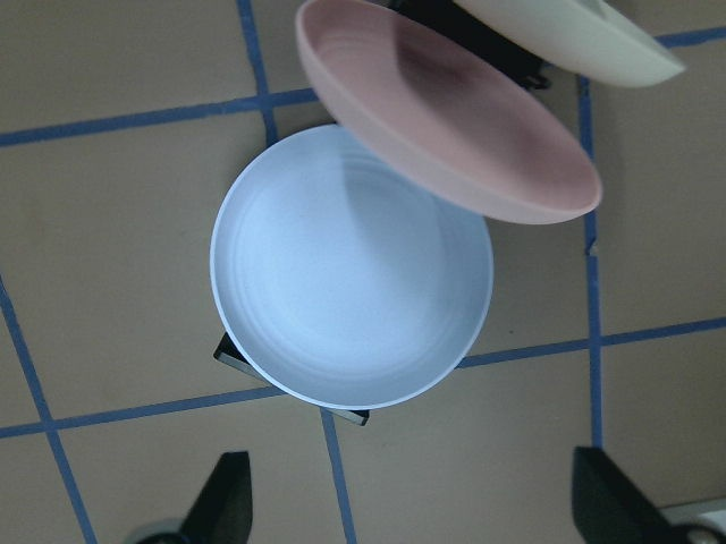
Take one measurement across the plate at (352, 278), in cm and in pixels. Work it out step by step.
Real span ≈ 21.1 cm
Edge pixels: (223, 201), (463, 356)
Apparent span = √((463 - 223)² + (356 - 201)²) = 286 px
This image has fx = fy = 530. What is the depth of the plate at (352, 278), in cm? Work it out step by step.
Distance = focal length × real span / apparent span = 530 × 21.1 / 286 = 39.1 cm
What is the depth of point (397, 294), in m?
0.43
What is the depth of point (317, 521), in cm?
51.8
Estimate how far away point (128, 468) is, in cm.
48.8
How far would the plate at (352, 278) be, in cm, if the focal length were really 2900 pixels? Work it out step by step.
Distance = focal length × real span / apparent span = 2900 × 21.1 / 286 = 214.0 cm
